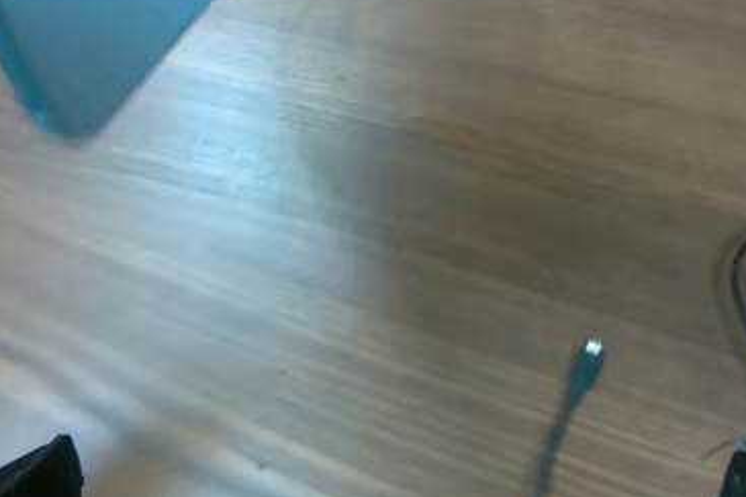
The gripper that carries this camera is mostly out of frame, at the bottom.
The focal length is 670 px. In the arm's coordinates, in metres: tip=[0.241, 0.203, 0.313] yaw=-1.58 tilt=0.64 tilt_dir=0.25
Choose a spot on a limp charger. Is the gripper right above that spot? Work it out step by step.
Limp charger: pixel (565, 422)
Going straight down, the gripper lands at: (498, 393)
Gap right in the image ≈ 0.040 m
Gap up in the image ≈ -0.016 m
Image right, in the arm's axes = (cos(yaw), sin(yaw)) = (cos(-1.58), sin(-1.58)) = (-0.009, -1.000)
Image up, in the arm's axes = (-sin(yaw), cos(yaw)) = (1.000, -0.009)
Move = gap right × image right + gap up × image up = 0.040 × (-0.009, -1.000) + (-0.016) × (1.000, -0.009) = (-0.016, -0.040) m
Target = tip + move = (0.241, 0.203) + (-0.016, -0.040) = (0.225, 0.163) m
Distance to move = √((-0.016)² + (-0.040)²) = 0.043 m
Lined up (within 0.02 m)? 0.043 ≥ 0.02, so no
